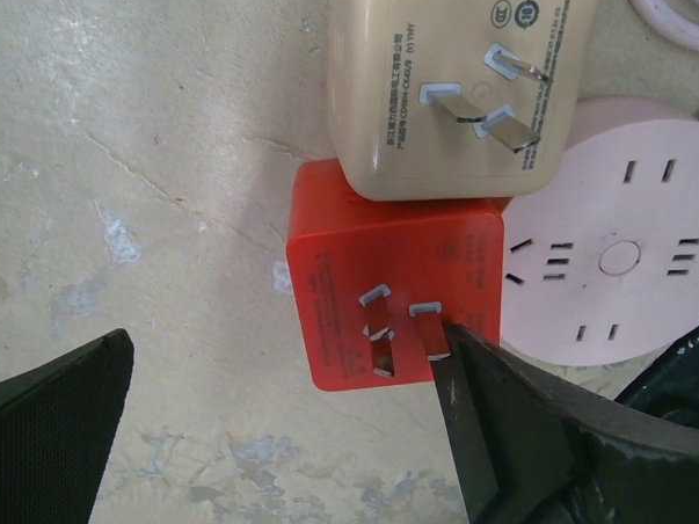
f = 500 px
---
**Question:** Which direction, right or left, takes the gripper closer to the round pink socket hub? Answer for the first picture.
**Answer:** Right

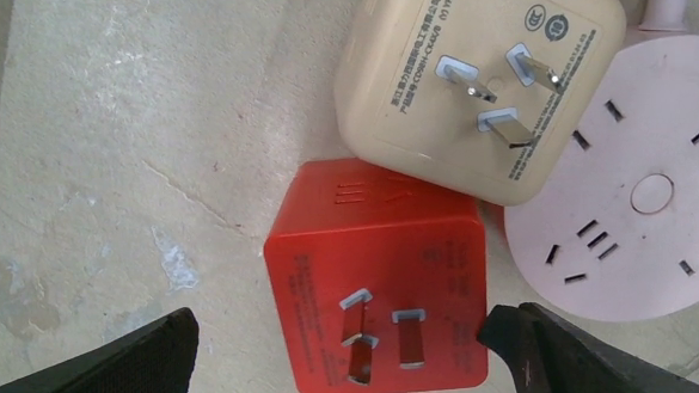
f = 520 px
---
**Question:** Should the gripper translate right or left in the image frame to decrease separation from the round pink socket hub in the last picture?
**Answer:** Right

